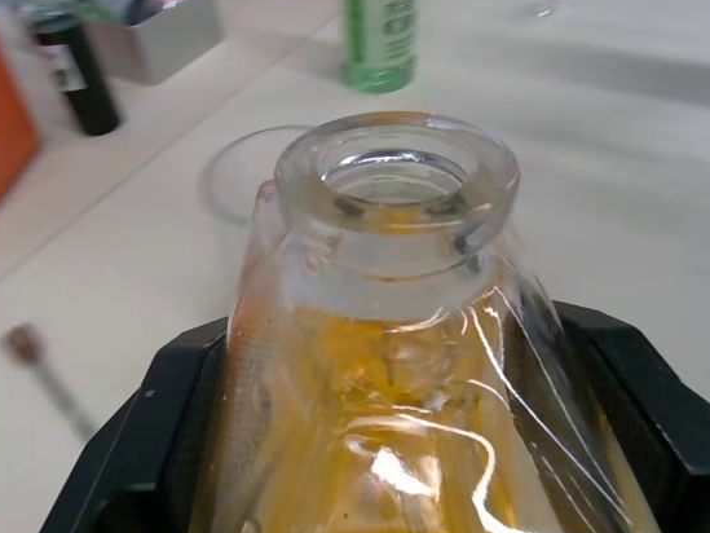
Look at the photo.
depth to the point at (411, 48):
41.2 cm
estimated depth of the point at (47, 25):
34.4 cm
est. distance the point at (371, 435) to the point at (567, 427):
2.6 cm
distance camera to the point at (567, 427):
6.8 cm
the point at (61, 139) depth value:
41.0 cm
